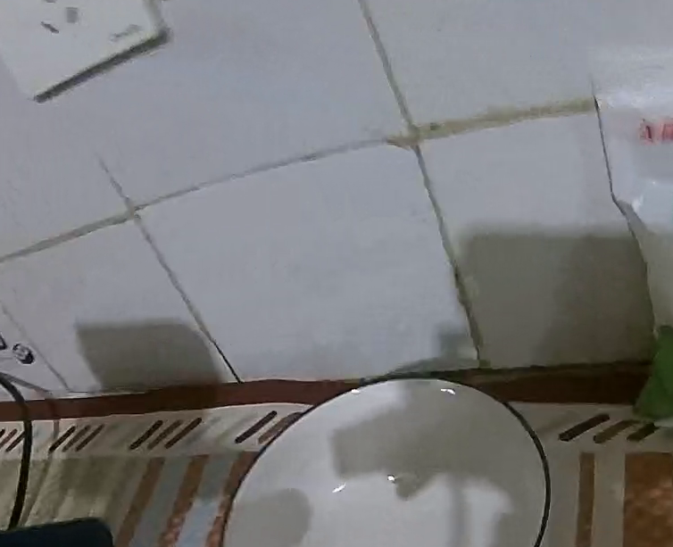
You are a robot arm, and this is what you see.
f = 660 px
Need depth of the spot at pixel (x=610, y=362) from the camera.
roughly 30.1 centimetres
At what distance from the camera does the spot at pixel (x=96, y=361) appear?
roughly 42.4 centimetres
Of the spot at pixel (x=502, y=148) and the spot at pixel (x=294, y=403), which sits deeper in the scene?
the spot at pixel (x=294, y=403)
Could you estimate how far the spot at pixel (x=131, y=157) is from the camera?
roughly 30.8 centimetres
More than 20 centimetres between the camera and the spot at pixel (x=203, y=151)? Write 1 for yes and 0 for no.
1
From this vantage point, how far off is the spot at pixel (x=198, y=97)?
roughly 27.7 centimetres
